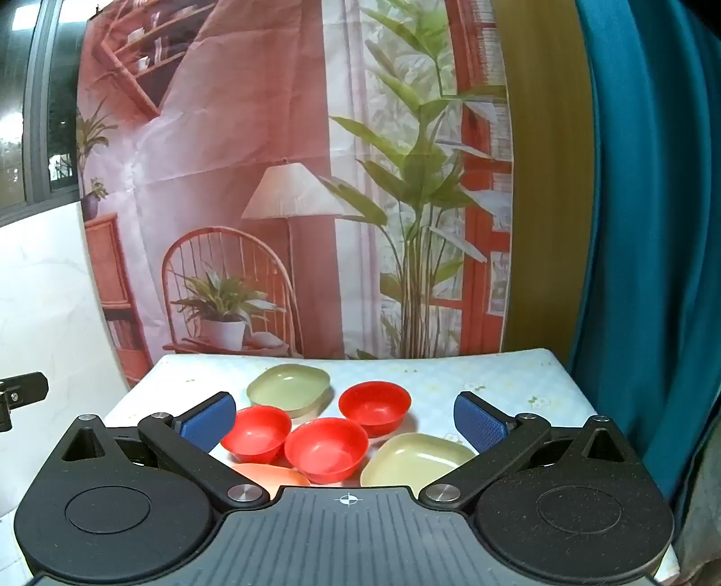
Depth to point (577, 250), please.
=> 69.0 cm.
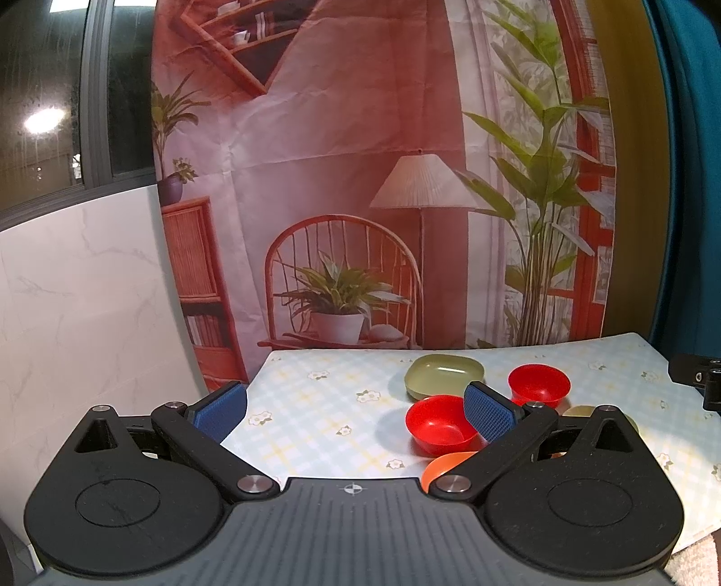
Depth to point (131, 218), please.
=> 91.4 cm.
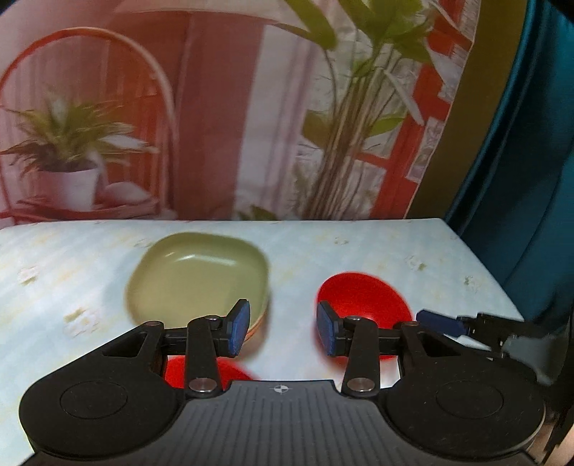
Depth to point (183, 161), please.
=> 42.1 cm.
